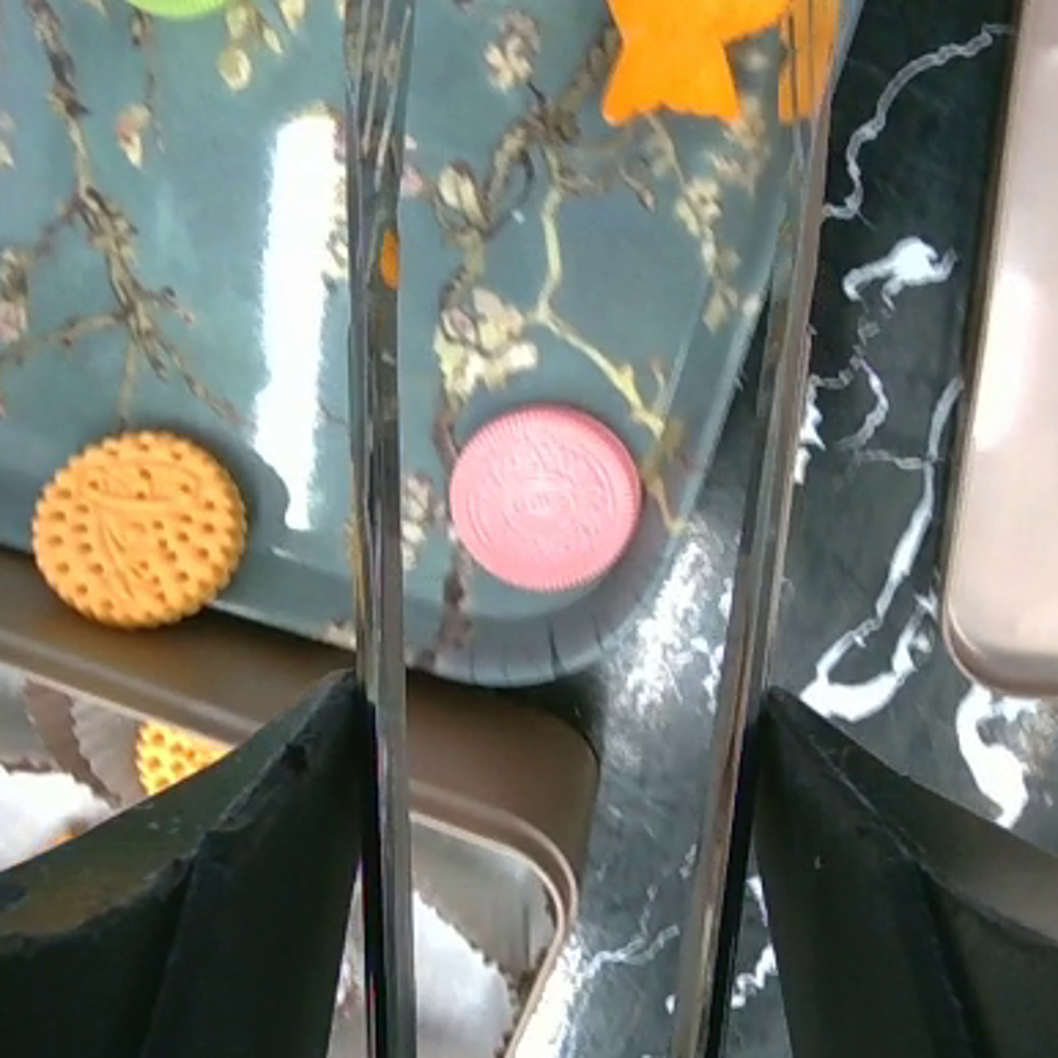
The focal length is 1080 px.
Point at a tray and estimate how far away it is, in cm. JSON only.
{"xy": [6, 217], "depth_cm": 25.3}
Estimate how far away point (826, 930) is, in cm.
10.5
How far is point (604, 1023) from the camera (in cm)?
32.3
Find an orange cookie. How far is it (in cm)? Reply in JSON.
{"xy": [141, 524], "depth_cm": 25.3}
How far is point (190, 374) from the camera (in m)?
0.261
